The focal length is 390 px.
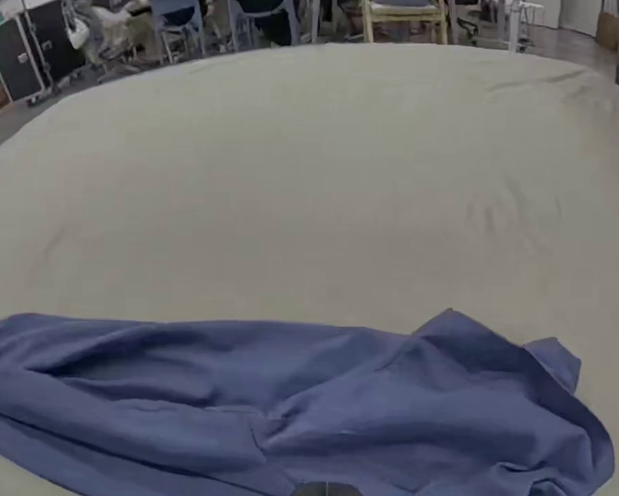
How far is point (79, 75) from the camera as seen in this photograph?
502.2 centimetres

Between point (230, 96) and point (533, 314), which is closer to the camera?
point (533, 314)

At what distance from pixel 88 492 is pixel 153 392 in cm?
9.6

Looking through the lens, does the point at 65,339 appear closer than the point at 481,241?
Yes

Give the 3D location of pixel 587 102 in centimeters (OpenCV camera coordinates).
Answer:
(60.5, -35.6, 71.2)

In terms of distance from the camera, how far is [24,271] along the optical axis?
0.479 m

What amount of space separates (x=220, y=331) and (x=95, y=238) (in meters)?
0.306

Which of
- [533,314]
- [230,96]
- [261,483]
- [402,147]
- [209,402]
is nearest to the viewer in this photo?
[261,483]

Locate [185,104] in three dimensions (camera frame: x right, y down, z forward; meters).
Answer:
(-0.291, -0.346, 0.883)

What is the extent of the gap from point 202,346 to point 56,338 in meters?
0.159

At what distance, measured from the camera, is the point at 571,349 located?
280mm

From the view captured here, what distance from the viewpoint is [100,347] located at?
30.1 centimetres

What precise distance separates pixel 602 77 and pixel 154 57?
4.335 metres

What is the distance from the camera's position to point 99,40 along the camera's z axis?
326.9 centimetres

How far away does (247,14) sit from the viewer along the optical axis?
2.719m

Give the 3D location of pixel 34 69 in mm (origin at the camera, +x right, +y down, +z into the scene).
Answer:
(-3414, -2421, 3952)

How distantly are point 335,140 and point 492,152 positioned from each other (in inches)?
9.31

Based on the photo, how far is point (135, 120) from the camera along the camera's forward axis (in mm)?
877

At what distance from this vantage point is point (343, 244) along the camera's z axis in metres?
0.413

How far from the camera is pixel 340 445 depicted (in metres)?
0.208

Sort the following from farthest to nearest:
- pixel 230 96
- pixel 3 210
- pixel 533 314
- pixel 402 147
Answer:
pixel 230 96 > pixel 3 210 > pixel 402 147 > pixel 533 314

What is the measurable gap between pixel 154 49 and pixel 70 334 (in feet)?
14.848

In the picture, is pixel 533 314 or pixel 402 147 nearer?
pixel 533 314
